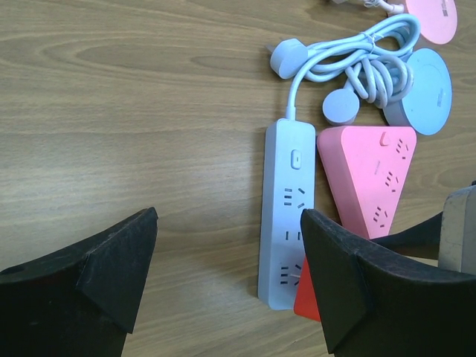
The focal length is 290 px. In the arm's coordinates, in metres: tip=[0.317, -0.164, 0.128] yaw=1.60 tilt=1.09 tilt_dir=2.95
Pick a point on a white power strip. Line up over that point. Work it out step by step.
White power strip: pixel (290, 148)
Spot straight below the gripper: (184, 220)
Error right in the picture ≈ 0.091 m
Error up in the picture ≈ 0.066 m
Picture right, in the arm's axes = (cos(yaw), sin(yaw)) = (cos(1.60), sin(1.60)) = (-0.029, 1.000)
Picture up, in the arm's axes = (-sin(yaw), cos(yaw)) = (-1.000, -0.029)
Move = error right · picture right + error up · picture up = 0.091 · (-0.029, 1.000) + 0.066 · (-1.000, -0.029) = (-0.069, 0.089) m
New position = tip + move = (0.317, -0.164) + (-0.069, 0.089) = (0.248, -0.075) m
Distance to move = √((-0.069)² + 0.089²) = 0.113 m
Lined up already (within 0.02 m)? 0.113 ≥ 0.02, so no
